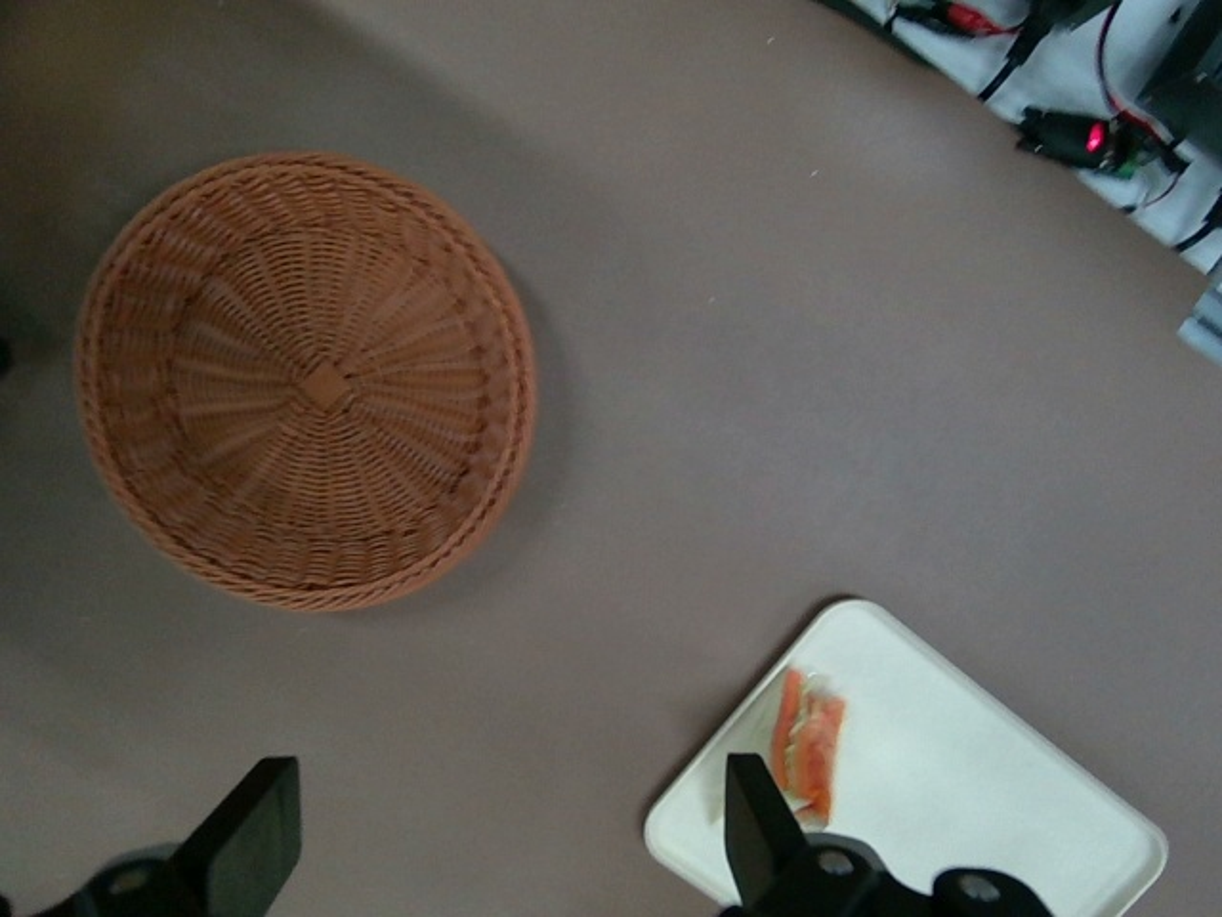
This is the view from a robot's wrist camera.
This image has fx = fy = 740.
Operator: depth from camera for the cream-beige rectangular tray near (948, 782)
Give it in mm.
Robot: 592 millimeters
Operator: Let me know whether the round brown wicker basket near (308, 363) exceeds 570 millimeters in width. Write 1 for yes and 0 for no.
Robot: 0
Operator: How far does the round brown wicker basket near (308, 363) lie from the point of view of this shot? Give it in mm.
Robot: 509 millimeters
